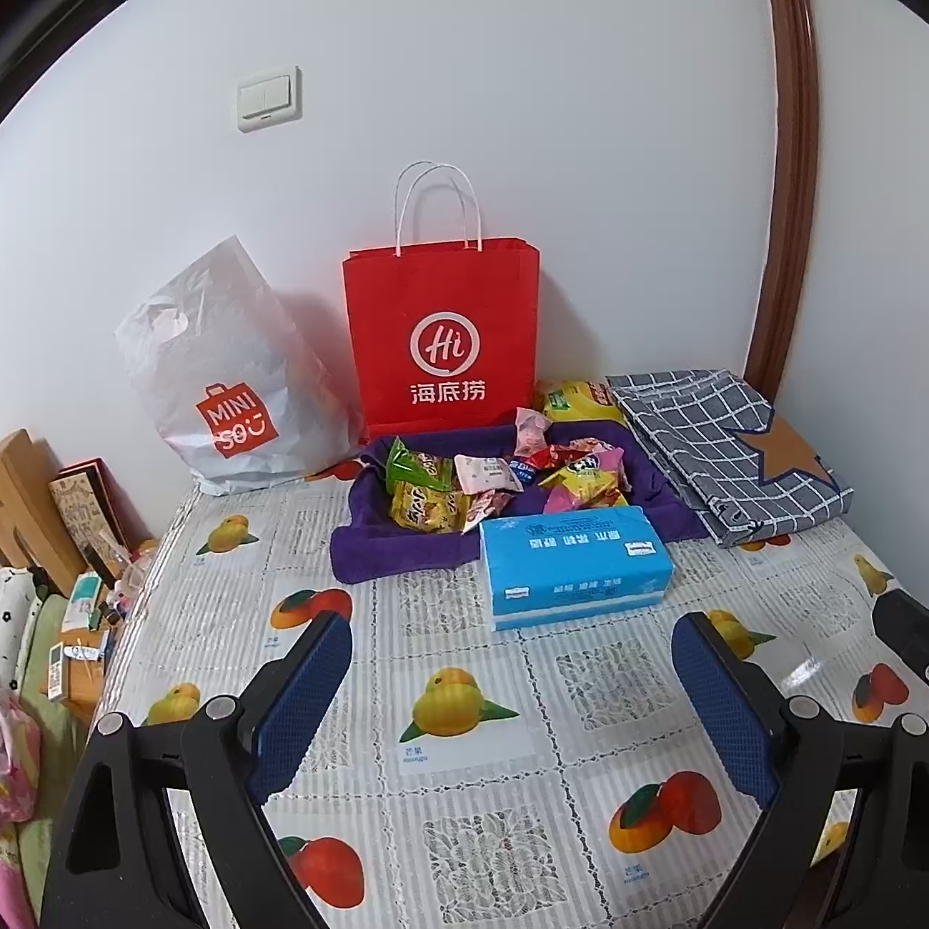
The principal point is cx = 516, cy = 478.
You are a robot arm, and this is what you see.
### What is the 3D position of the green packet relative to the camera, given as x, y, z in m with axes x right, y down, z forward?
(-0.100, -0.030, 0.475)

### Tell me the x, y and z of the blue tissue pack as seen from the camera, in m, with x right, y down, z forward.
(0.058, 0.053, 0.349)

